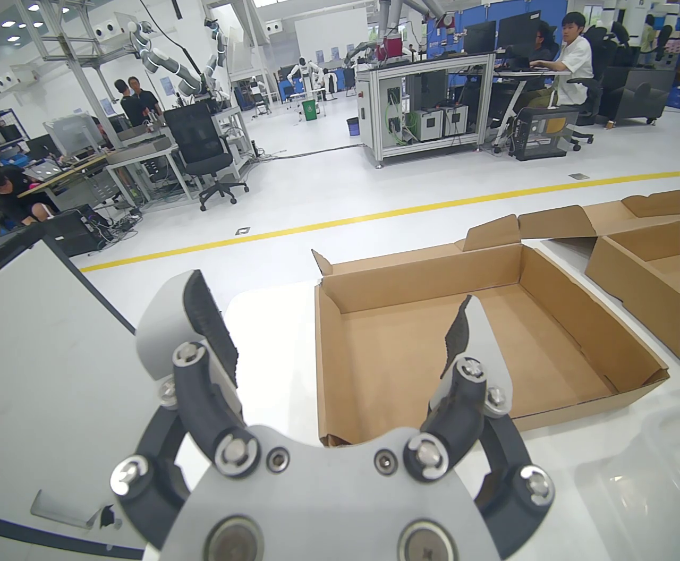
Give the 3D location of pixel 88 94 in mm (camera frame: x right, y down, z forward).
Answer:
(-3621, -2834, 3423)

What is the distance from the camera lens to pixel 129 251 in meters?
2.482

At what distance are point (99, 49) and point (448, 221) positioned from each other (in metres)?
5.402

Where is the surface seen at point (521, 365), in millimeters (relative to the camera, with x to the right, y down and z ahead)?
(228, 98, 294)

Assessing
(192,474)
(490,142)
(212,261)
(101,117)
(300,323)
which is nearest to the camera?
(192,474)

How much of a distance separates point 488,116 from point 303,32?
470.1cm

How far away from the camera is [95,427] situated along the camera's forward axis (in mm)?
433

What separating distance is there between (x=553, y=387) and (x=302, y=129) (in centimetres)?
552.3

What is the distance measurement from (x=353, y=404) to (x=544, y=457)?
0.191m

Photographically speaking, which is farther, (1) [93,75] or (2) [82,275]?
(1) [93,75]

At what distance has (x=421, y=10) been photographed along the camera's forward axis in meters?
2.559

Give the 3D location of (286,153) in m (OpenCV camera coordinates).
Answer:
(-0.688, -2.030, 3.931)

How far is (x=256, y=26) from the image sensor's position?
5007 mm

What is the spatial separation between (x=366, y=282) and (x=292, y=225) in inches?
77.35

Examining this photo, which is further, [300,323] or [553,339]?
[300,323]

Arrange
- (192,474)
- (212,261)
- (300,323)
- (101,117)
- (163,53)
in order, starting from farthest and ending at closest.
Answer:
(101,117) → (163,53) → (212,261) → (300,323) → (192,474)

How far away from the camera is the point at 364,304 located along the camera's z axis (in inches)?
16.01

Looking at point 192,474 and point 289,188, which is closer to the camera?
point 192,474

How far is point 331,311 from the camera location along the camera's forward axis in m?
0.369

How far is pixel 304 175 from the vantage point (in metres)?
3.117

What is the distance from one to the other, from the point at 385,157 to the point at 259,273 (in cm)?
228.2

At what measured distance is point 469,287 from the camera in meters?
0.396

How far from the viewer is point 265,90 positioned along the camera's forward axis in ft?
18.965
